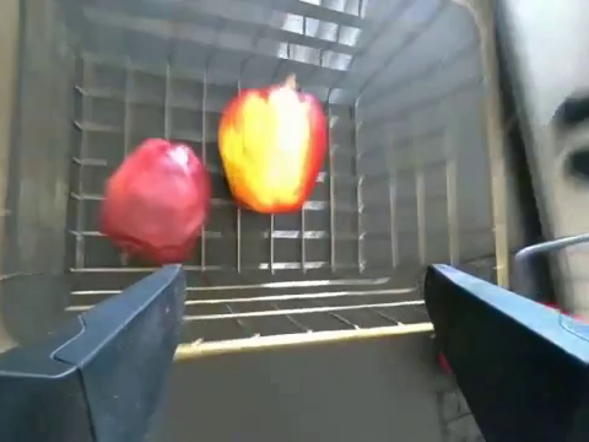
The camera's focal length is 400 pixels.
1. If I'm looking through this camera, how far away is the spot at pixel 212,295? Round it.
31 cm, roughly.
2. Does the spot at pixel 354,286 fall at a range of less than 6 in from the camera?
no
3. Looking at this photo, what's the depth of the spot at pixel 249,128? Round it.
About 28 cm.
